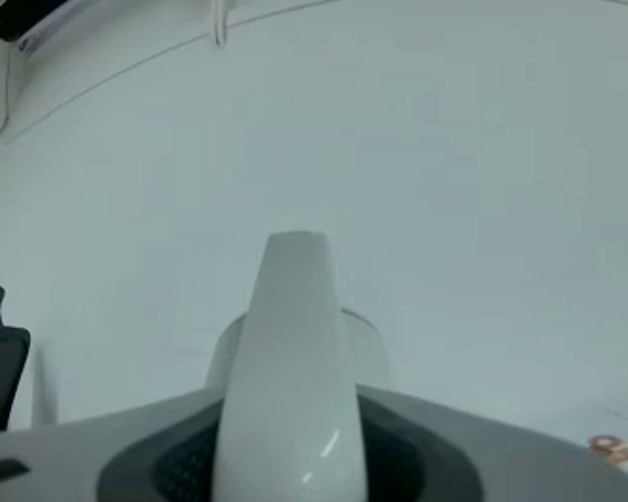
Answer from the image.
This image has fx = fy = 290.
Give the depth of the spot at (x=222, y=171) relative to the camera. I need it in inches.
Looks like 28.7 in.

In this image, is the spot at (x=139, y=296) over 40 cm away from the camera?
yes

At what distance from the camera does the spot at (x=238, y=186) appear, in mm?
709 mm, roughly.

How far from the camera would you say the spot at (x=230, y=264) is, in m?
The spot at (x=230, y=264) sits about 0.666 m away.

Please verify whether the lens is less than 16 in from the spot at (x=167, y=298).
no

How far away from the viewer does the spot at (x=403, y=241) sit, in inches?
23.9 in.

